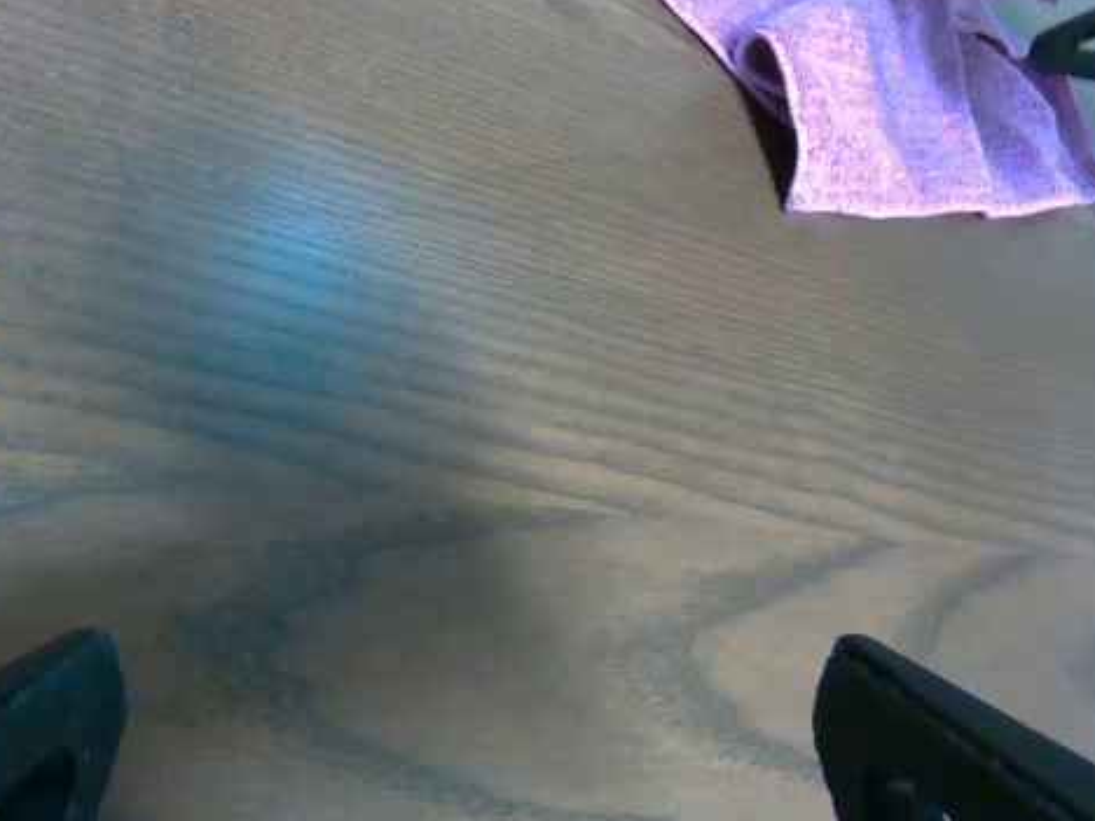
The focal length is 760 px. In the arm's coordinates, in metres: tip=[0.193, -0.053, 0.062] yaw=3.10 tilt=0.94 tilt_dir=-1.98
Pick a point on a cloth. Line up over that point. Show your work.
Cloth: pixel (941, 129)
Where the gripper would land: (299, 688)
Error right in the image ≈ 0.264 m
Error up in the image ≈ 0.239 m
Image right, in the arm's axes = (cos(yaw), sin(yaw)) = (cos(3.10), sin(3.10)) = (-0.999, 0.042)
Image up, in the arm's axes = (-sin(yaw), cos(yaw)) = (-0.042, -0.999)
Move = error right × image right + error up × image up = 0.264 × (-0.999, 0.042) + 0.239 × (-0.042, -0.999) = (-0.274, -0.228) m
Target = tip + move = (0.193, -0.053) + (-0.274, -0.228) = (-0.081, -0.281) m
Length of the move = √((-0.274)² + (-0.228)²) = 0.356 m
Already lined up (within 0.02 m)? 0.356 ≥ 0.02, so no
